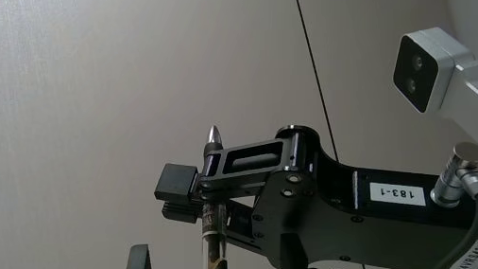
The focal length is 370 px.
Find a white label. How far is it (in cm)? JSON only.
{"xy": [392, 191], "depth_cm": 16.4}
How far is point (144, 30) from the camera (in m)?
0.425
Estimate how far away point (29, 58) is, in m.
0.365
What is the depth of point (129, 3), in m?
0.423
